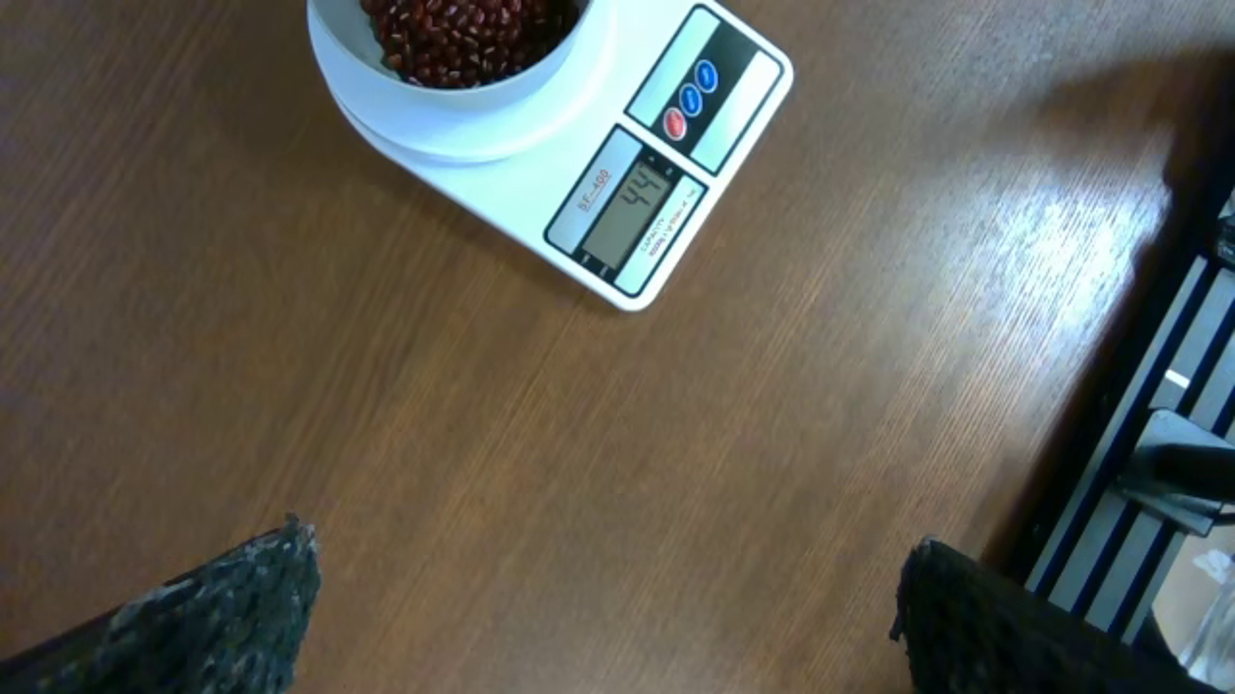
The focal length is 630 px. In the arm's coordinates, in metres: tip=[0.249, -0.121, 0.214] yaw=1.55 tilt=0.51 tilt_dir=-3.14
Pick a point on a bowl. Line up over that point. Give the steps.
Bowl: pixel (529, 78)
Where the gripper would land: (621, 439)
Gap right in the picture ≈ -0.038 m
Gap up in the picture ≈ 0.150 m
Picture right, in the arm's axes = (cos(yaw), sin(yaw)) = (cos(1.55), sin(1.55)) = (0.021, 1.000)
Picture up, in the arm's axes = (-sin(yaw), cos(yaw)) = (-1.000, 0.021)
Move = gap right × picture right + gap up × picture up = -0.038 × (0.021, 1.000) + 0.150 × (-1.000, 0.021) = (-0.151, -0.035) m
New position = tip + move = (0.249, -0.121) + (-0.151, -0.035) = (0.098, -0.156) m
Length of the move = √((-0.151)² + (-0.035)²) = 0.155 m
Lined up before moving (within 0.02 m)? 0.155 ≥ 0.02, so no
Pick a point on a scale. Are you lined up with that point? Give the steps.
Scale: pixel (593, 166)
Where the gripper would land: (621, 439)
Gap right in the picture ≈ -0.016 m
Gap up in the picture ≈ 0.134 m
Picture right, in the arm's axes = (cos(yaw), sin(yaw)) = (cos(1.55), sin(1.55)) = (0.021, 1.000)
Picture up, in the arm's axes = (-sin(yaw), cos(yaw)) = (-1.000, 0.021)
Move = gap right × picture right + gap up × picture up = -0.016 × (0.021, 1.000) + 0.134 × (-1.000, 0.021) = (-0.134, -0.013) m
New position = tip + move = (0.249, -0.121) + (-0.134, -0.013) = (0.115, -0.134) m
Length of the move = √((-0.134)² + (-0.013)²) = 0.135 m
Lined up (within 0.02 m)? 0.135 ≥ 0.02, so no
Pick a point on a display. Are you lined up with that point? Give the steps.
Display: pixel (645, 186)
Where the gripper would land: (621, 439)
Gap right in the picture ≈ 0.010 m
Gap up in the picture ≈ 0.126 m
Picture right, in the arm's axes = (cos(yaw), sin(yaw)) = (cos(1.55), sin(1.55)) = (0.021, 1.000)
Picture up, in the arm's axes = (-sin(yaw), cos(yaw)) = (-1.000, 0.021)
Move = gap right × picture right + gap up × picture up = 0.010 × (0.021, 1.000) + 0.126 × (-1.000, 0.021) = (-0.126, 0.013) m
New position = tip + move = (0.249, -0.121) + (-0.126, 0.013) = (0.123, -0.108) m
Length of the move = √((-0.126)² + 0.013²) = 0.127 m
Lined up (within 0.02 m)? 0.127 ≥ 0.02, so no
